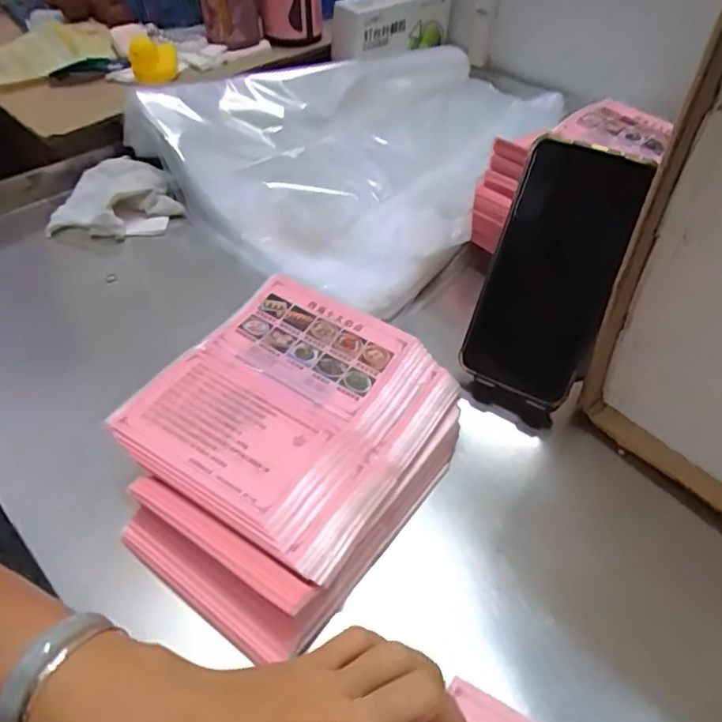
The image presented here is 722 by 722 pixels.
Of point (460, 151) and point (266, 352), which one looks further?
point (460, 151)

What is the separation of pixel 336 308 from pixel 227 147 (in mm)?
261

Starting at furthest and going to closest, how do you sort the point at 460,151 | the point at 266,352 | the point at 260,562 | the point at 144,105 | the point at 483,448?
the point at 460,151 > the point at 144,105 > the point at 483,448 > the point at 266,352 > the point at 260,562

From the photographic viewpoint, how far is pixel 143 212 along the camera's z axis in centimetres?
56.3

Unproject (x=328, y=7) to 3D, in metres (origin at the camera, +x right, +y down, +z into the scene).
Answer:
(-0.040, -0.431, 0.717)

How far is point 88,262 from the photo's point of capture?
0.56 meters

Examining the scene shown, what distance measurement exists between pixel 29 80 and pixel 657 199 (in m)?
0.59

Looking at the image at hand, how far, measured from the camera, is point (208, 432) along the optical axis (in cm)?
34.0

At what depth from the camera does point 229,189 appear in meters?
0.53

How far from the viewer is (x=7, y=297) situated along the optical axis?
595 millimetres

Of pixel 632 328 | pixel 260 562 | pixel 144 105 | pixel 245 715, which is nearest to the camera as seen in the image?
pixel 245 715

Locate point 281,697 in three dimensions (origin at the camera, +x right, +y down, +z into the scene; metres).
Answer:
(-0.034, 0.142, 0.249)

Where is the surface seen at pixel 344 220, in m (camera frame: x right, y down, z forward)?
(-0.014, -0.120, 0.502)

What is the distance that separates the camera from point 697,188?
0.29 m

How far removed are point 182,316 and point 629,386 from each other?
0.46 m

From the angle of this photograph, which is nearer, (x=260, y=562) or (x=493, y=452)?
(x=260, y=562)

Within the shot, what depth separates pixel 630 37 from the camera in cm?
85.1

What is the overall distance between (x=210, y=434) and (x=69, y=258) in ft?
1.06

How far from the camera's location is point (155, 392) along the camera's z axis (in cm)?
35.6

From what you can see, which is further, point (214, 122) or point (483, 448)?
point (214, 122)

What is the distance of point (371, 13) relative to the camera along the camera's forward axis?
0.65 metres

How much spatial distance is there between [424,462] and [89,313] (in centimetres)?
43.2

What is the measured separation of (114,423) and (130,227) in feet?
0.85
